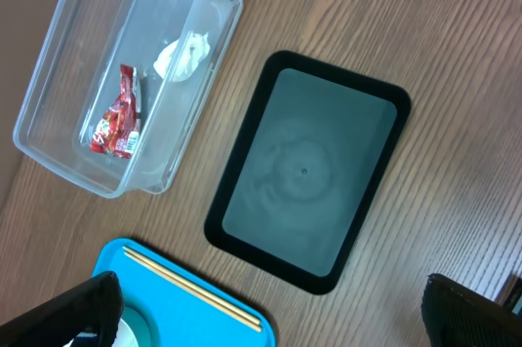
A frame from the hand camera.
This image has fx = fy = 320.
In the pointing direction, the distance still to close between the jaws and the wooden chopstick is 276 mm.
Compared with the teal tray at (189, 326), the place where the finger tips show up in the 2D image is higher.
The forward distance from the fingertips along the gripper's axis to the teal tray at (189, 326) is 261 mm.
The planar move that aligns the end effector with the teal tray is 122 mm to the left and 331 mm down.
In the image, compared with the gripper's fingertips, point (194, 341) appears lower.
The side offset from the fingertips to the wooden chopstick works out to 107 mm to the left.
